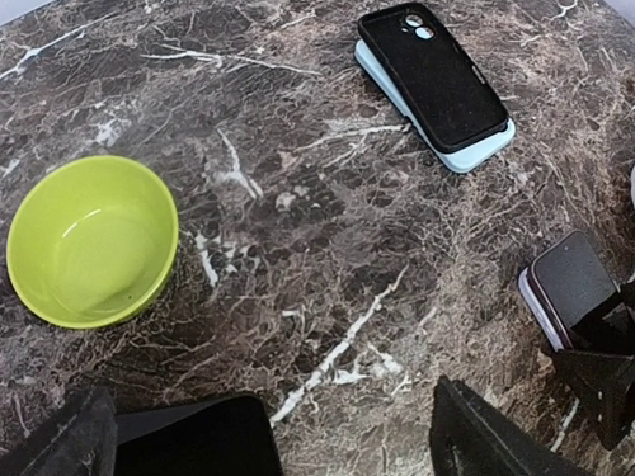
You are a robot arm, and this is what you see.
- Determine the left-right offset of the green bowl at pixel 92,244 from the fingertips.
- Left: 12.1 centimetres
- What is the Euclidean distance from the gripper fingertips to the light blue case at pixel 465,160?
- Approx. 28.0 centimetres
- Would a 10 centimetres advance of the TCP along its approach vector fall short of the black phone at pixel 459,111? Answer yes or no.
- Yes
- The black phone at pixel 459,111 — how much sideways and how much up or down to line up?
- Right: 15.4 centimetres, up: 0.7 centimetres
